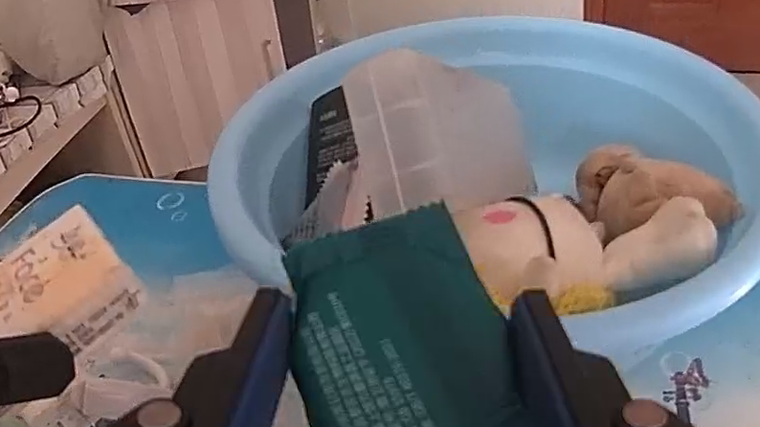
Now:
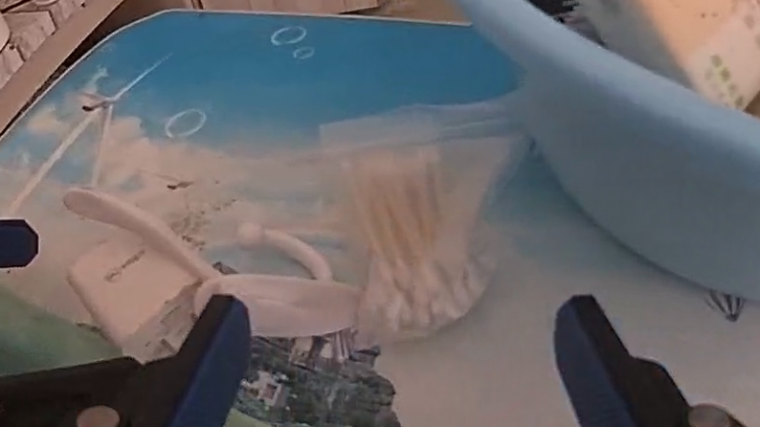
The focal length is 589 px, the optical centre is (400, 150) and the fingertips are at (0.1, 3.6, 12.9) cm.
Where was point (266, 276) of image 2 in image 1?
[122, 381]
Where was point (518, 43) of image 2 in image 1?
[238, 256]
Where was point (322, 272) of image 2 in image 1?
[162, 382]
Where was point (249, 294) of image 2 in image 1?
[102, 393]
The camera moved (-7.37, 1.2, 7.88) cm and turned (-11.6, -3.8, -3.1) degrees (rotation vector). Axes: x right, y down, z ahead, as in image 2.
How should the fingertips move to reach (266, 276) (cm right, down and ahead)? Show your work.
Same point in image 1: (122, 381)
Lens distortion: too large to triangulate
Depth: about 20.0 cm
Right of the camera: about -4.7 cm
Down from the camera: about 4.4 cm
Offset = (right, down, depth) - fingertips = (-4.7, 4.4, 20.0) - (0.1, 3.6, 12.9) = (-4.8, 0.8, 7.1) cm
Would closing now pinch that exact spot? no
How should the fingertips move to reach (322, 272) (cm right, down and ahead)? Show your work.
Same point in image 1: (162, 382)
Lens distortion: too large to triangulate
Depth: about 19.2 cm
Right of the camera = (x - centre x) * depth / focal length = (322 - 400) * 19.2 / 589 = -2.5 cm
Down from the camera = (y - centre y) * depth / focal length = (272 - 150) * 19.2 / 589 = 4.0 cm
Offset = (right, down, depth) - fingertips = (-2.5, 4.0, 19.2) - (0.1, 3.6, 12.9) = (-2.6, 0.4, 6.3) cm
Would closing now pinch that exact spot? no
